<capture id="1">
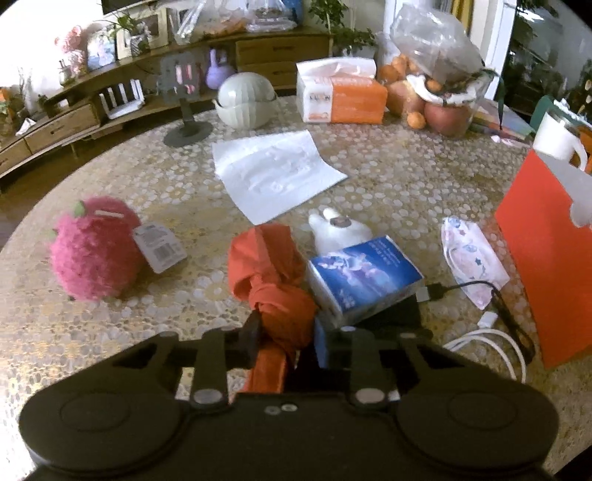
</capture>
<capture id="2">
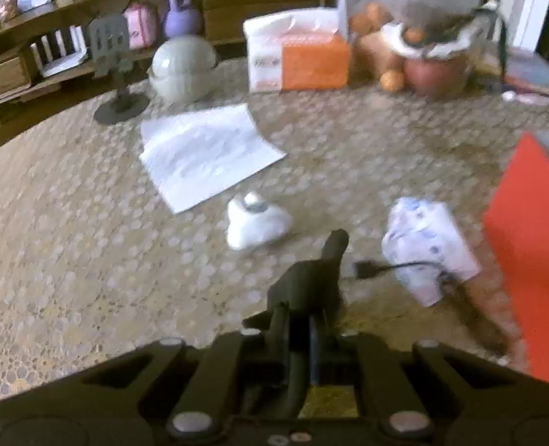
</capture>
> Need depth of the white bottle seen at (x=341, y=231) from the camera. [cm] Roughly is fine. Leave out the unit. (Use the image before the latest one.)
23
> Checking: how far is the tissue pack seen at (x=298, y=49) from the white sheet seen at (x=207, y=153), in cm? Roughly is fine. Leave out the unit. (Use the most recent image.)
18
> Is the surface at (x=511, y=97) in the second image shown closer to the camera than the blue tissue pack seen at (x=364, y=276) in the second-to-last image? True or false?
false
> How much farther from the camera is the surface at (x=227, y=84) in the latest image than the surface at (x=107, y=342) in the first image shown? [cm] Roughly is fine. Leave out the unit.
30
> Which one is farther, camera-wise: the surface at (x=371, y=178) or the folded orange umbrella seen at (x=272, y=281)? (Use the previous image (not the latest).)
surface at (x=371, y=178)
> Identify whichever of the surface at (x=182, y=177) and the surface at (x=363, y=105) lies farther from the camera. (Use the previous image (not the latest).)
surface at (x=363, y=105)
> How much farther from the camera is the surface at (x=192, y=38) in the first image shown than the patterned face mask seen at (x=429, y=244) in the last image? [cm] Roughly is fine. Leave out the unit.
71
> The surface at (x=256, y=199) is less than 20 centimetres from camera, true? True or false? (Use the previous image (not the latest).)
false
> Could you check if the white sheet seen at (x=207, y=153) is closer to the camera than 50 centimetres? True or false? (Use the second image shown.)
true
